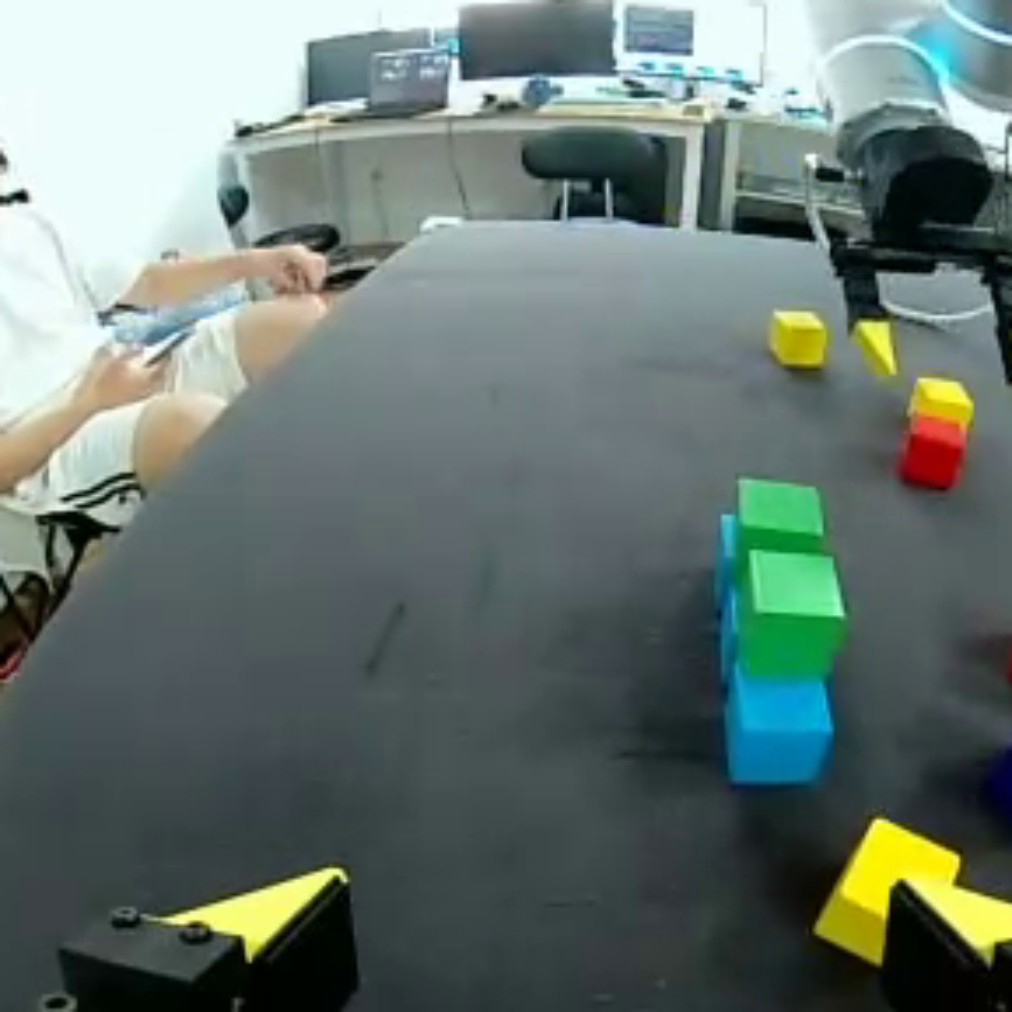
The vertical direction in the picture that takes the green cube near (786,607) to the yellow cube near (796,334) is up.
the depth move for the green cube near (786,607) to reach the yellow cube near (796,334), relative to the camera, is farther
The direction the green cube near (786,607) must move sideways to be horizontally centred in the image is left.
